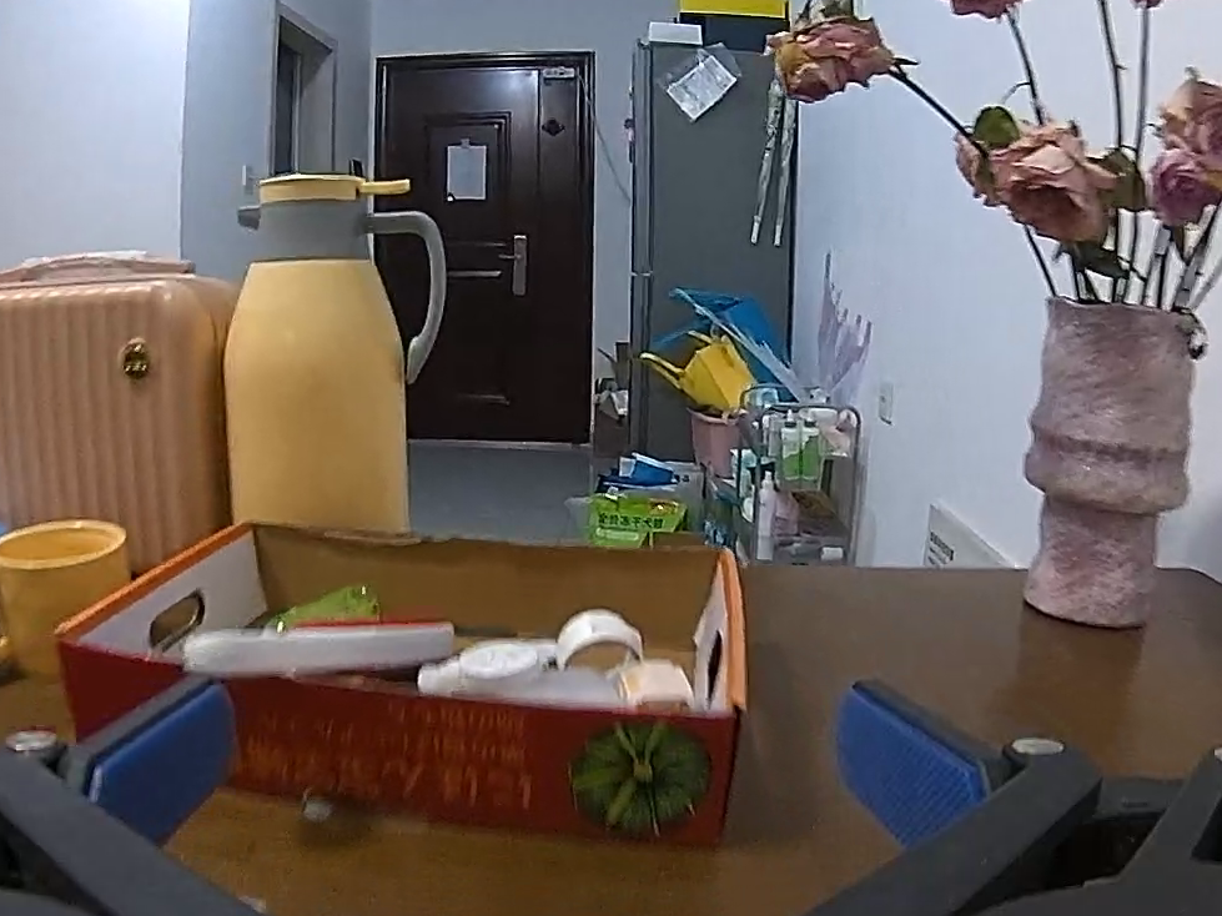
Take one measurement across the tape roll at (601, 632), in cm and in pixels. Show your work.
True span: about 4.4 cm
Edges: (555, 640), (638, 631)
Apparent span = sqrt((638 - 555)^2 + (640 - 631)^2) = 83 px
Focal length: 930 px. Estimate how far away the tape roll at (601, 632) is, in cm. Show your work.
Distance = focal length * true span / apparent span = 930 * 4.4 / 83 = 49.3 cm
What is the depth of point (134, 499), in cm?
65.9
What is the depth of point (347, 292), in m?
0.65
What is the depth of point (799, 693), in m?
0.53
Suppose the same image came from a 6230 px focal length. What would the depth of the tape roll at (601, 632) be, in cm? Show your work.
Distance = focal length * true span / apparent span = 6230 * 4.4 / 83 = 330.3 cm
